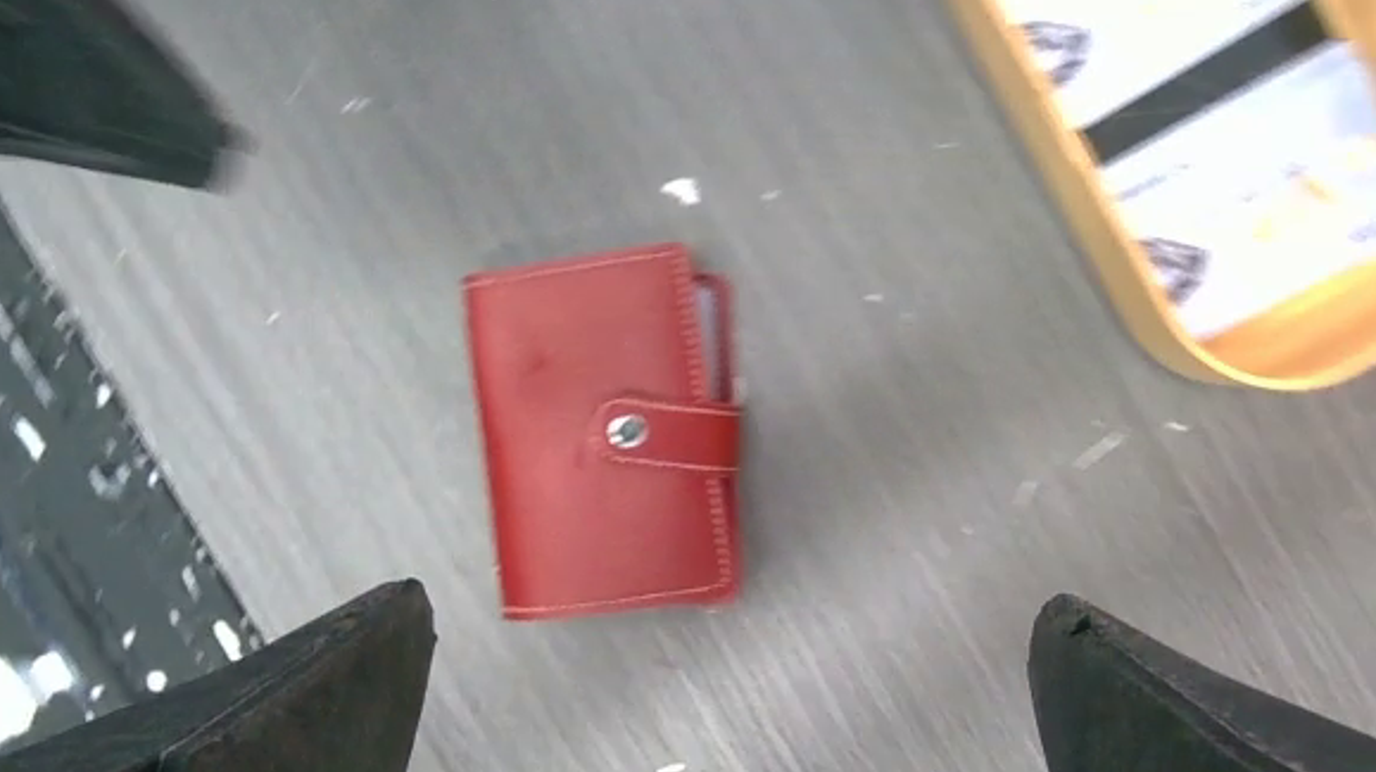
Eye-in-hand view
<question>Could you tell me whether the small red leather card holder would fit into a gap 5in wide?</question>
<answer>yes</answer>
<question>Please tell me the depth of the small red leather card holder as seen from the camera. In inches, please. Reply in plain English.</question>
<answer>Maybe 11.8in.</answer>
<question>How far apart, point to point, are the tan tray at x=1362, y=314 and the small red leather card holder at x=600, y=331? In inches, please. Reply in plain English.</question>
<answer>It's about 8.9in.</answer>
